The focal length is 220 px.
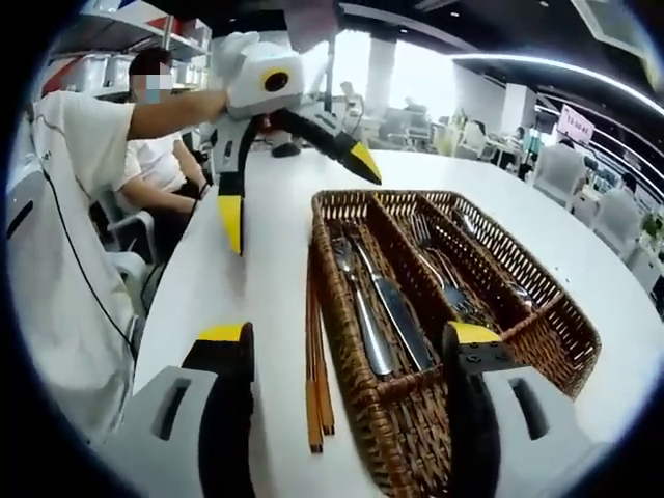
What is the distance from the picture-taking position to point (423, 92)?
3.308 meters

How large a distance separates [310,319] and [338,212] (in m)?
0.171

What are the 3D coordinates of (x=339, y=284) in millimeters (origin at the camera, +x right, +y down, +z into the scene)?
(-3, 40, 163)

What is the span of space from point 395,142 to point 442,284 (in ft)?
9.920

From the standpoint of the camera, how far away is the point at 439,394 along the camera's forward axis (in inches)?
4.85

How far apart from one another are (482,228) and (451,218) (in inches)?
2.27

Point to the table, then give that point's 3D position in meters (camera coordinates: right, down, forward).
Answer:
[259, 280], at (-0.091, 0.053, 0.223)

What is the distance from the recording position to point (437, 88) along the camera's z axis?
3.293 metres

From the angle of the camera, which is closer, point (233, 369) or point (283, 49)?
point (233, 369)

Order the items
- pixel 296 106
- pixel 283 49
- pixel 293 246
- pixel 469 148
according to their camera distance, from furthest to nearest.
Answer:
pixel 469 148 > pixel 293 246 > pixel 296 106 > pixel 283 49

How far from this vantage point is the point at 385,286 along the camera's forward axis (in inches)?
8.65

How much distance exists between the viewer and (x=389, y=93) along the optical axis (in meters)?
3.271

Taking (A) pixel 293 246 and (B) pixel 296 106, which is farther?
(A) pixel 293 246

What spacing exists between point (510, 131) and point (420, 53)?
2.448 m

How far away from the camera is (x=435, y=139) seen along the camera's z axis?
3285 mm

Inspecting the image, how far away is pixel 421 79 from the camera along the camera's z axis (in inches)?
125.86

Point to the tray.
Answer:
(576, 333)

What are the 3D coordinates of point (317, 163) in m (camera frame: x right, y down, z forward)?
(-0.073, -0.193, 0.599)

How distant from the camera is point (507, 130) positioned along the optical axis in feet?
11.010

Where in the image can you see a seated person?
(156, 156)
